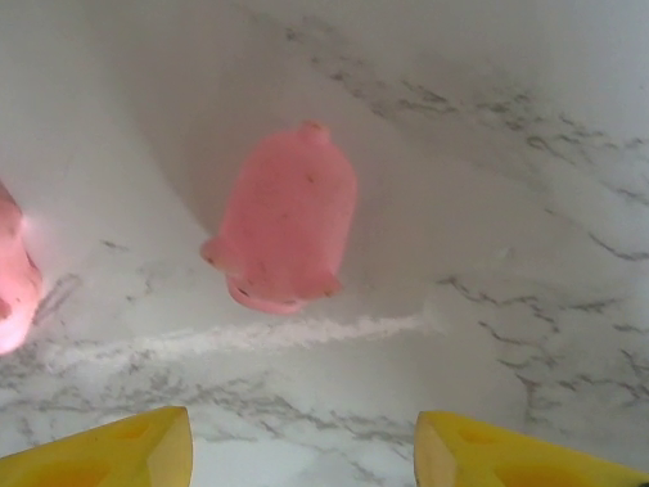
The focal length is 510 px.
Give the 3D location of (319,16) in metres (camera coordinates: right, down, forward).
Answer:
(-0.001, -0.056, 0.125)

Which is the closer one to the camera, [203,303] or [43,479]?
[43,479]

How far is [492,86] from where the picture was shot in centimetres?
12.9

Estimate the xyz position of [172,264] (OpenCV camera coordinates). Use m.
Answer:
(-0.043, 0.006, 0.140)

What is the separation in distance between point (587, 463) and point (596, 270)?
3.26 inches

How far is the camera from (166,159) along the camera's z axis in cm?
13.3

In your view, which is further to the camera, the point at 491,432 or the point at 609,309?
the point at 609,309

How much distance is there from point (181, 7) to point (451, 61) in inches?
2.72

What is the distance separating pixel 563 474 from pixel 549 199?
0.083m

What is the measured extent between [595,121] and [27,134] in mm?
149

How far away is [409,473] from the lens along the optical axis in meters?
0.157

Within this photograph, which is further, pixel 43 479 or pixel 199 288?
pixel 199 288

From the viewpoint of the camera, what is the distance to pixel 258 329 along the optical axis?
145mm

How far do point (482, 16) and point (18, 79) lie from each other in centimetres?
12.0

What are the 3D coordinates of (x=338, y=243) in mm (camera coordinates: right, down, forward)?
(3, 0, 122)

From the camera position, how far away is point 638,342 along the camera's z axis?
0.480ft

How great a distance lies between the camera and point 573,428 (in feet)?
0.501

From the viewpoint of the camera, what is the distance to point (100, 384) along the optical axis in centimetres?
15.0

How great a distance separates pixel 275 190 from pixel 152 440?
0.062 meters

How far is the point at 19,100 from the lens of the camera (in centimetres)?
12.9

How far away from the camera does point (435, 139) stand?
132mm
